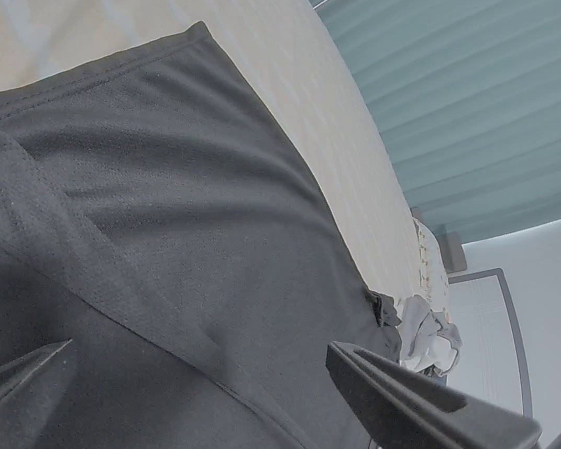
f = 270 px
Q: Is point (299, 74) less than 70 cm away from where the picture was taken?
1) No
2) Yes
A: 2
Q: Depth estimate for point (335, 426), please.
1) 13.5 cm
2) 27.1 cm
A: 2
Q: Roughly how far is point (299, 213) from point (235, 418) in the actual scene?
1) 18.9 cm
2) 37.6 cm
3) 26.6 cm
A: 1
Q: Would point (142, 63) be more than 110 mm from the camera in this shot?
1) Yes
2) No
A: 1
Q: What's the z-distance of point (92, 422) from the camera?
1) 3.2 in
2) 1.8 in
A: 1
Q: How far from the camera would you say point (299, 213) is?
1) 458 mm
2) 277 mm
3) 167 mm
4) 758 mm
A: 2
